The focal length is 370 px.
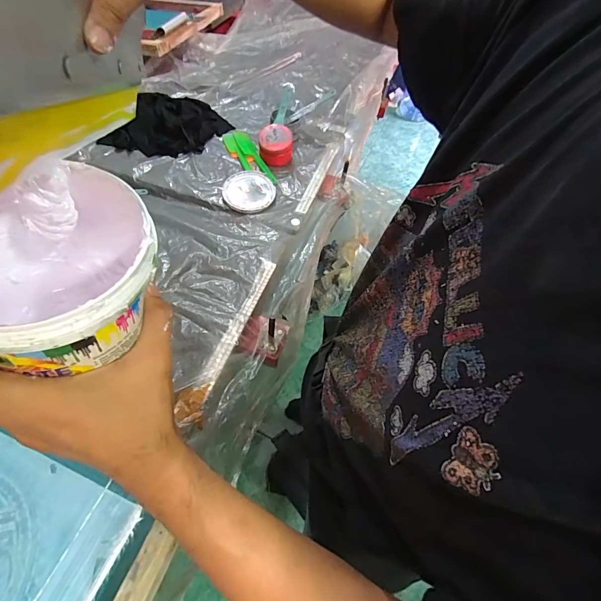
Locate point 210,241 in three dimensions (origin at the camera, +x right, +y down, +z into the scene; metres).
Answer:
(-0.202, -0.133, 0.796)

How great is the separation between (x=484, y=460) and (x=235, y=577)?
0.177 meters

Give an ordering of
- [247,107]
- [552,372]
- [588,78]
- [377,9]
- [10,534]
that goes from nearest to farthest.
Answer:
[552,372], [588,78], [377,9], [10,534], [247,107]

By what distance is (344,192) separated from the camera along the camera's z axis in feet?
3.227

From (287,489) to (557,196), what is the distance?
4.390 feet

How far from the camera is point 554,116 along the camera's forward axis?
198mm

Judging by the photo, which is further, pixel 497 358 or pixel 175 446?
pixel 175 446

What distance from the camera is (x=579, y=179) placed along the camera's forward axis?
0.170 m

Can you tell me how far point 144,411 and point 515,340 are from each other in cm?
21.9

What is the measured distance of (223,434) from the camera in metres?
0.620

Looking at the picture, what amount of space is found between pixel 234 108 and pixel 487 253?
1.130m

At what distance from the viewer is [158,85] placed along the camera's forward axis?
3.604 ft

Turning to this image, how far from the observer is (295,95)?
1.183m

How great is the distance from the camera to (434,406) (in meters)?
0.221

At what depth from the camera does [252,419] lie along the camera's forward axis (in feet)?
2.257

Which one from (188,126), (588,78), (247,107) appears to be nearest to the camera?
(588,78)

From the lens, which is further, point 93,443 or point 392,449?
point 392,449

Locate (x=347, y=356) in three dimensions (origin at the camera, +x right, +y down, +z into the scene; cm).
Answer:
(4.6, 5.5, 37.6)

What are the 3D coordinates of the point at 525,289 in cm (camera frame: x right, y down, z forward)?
(10.8, -0.6, 18.4)

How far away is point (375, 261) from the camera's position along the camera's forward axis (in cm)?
36.3

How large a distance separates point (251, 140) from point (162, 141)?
0.251 m

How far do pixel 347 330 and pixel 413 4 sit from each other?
31.5cm

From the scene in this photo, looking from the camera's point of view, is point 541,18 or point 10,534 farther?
point 10,534
